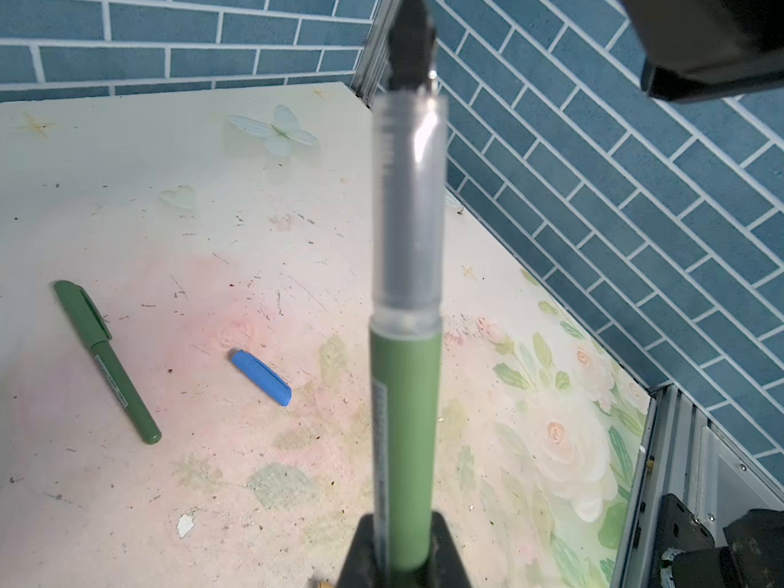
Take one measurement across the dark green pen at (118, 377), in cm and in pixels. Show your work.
Real size ≈ 14.2 cm
Opposite edges: (64, 280), (154, 443)
Apparent size = √((154 - 64)² + (443 - 280)²) = 186 px
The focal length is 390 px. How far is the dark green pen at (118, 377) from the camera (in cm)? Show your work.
Depth = focal length × real size / apparent size = 390 × 14.2 / 186 = 29.8 cm
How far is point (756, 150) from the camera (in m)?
0.461
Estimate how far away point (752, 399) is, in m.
0.571
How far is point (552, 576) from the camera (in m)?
0.356
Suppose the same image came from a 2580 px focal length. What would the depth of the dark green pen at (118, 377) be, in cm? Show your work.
Depth = focal length × real size / apparent size = 2580 × 14.2 / 186 = 197.0 cm
